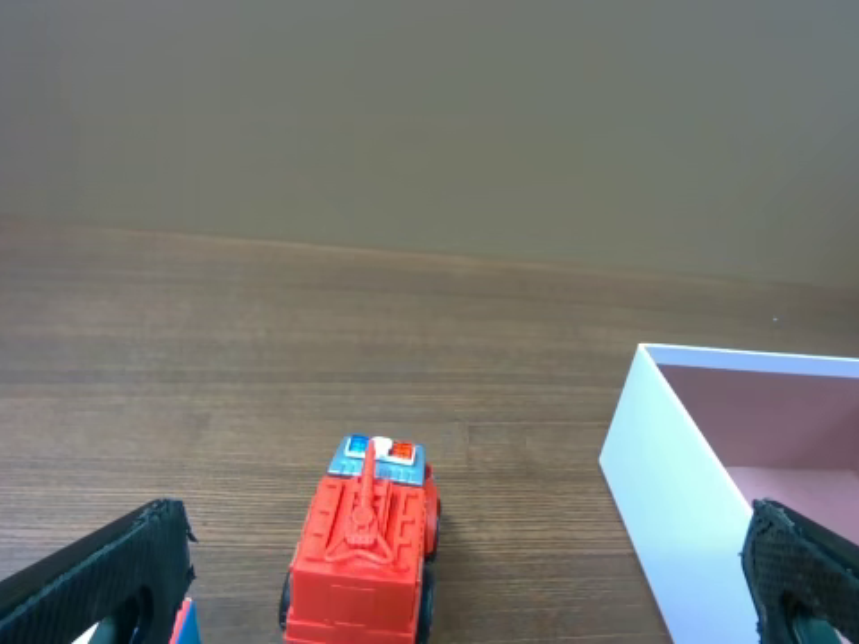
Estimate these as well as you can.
Query: Up or down, going by the wrist camera, to point the end effector at the car?
Result: down
Query: how far forward along the gripper's axis is the car relative to the finger tips
Measure in meters.
Result: 0.077
Query: sideways move needed to align with the car? Measure in meters.
Result: left: 0.040
